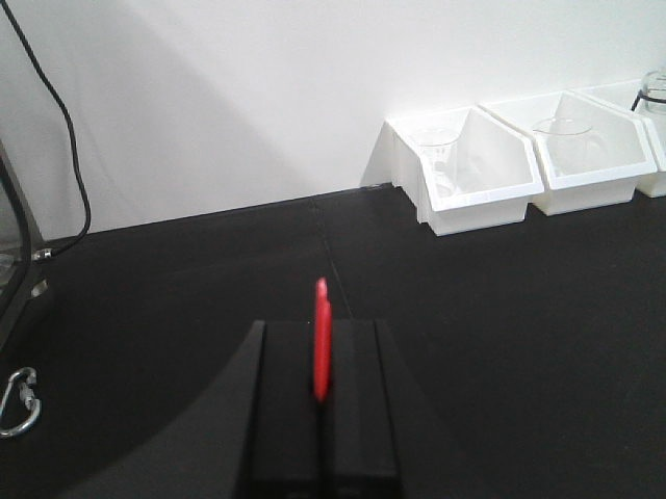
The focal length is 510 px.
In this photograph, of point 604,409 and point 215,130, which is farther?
point 215,130

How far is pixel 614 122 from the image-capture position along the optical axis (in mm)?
746

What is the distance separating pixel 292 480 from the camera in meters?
0.074

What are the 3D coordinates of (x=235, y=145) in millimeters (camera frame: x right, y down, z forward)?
(-138, -131, 827)

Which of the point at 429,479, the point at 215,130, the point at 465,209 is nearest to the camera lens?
the point at 429,479

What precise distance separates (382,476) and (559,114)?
36.06 inches

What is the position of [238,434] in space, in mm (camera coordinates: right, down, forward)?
(-12, 31, 76)

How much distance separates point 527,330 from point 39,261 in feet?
2.009

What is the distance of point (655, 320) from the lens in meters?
0.526

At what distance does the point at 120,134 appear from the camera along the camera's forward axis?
0.791 metres

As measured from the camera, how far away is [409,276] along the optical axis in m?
0.644

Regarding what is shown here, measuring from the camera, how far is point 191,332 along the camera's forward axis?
59.9 cm

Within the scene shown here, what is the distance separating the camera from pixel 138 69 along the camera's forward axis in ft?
2.472

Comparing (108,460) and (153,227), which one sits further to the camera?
(153,227)

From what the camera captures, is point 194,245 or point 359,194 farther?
point 359,194

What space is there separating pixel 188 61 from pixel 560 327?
0.606m

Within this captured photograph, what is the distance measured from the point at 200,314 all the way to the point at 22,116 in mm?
417

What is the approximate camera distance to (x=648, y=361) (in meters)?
0.481

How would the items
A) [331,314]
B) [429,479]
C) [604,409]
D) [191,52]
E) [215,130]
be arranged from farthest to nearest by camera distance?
[215,130], [191,52], [331,314], [604,409], [429,479]

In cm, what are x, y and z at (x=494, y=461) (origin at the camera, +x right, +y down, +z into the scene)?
(13.8, 18.7, 41.1)

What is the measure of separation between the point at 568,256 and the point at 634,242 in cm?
8.8

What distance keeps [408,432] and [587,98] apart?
884 mm

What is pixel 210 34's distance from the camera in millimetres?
747
